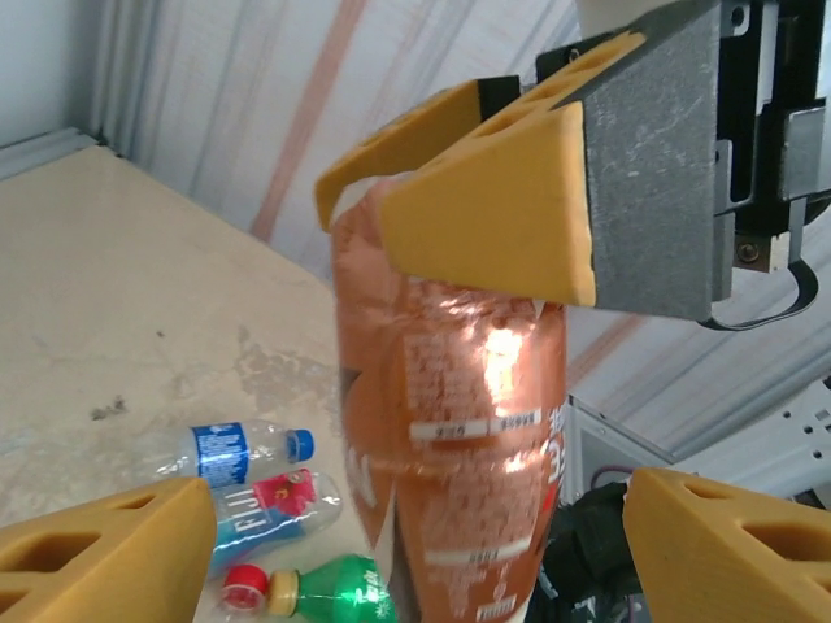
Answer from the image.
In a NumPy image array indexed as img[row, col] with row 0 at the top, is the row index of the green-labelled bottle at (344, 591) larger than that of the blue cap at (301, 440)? yes
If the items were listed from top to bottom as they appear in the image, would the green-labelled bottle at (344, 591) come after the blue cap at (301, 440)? yes
